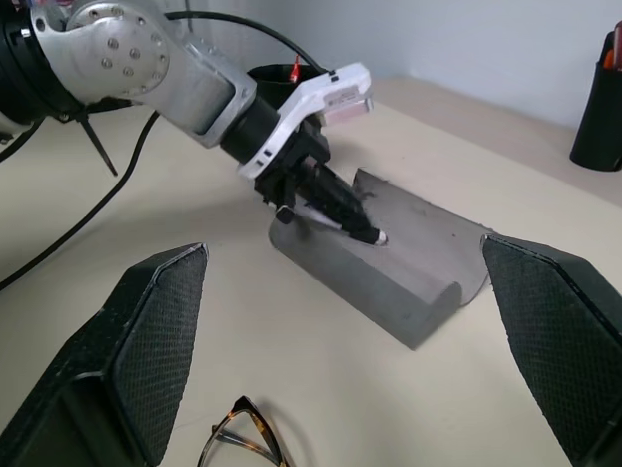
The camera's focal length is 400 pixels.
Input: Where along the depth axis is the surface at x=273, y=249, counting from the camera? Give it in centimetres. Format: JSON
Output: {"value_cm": 34.2}
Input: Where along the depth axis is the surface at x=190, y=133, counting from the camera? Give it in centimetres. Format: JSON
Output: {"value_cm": 27.5}
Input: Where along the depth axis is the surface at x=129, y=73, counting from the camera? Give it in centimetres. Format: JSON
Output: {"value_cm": 23.1}
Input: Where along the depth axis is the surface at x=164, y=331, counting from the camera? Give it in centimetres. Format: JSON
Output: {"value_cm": 7.3}
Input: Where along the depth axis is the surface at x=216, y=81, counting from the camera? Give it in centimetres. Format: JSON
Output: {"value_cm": 25.4}
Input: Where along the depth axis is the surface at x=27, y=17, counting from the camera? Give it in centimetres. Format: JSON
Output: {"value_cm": 20.7}
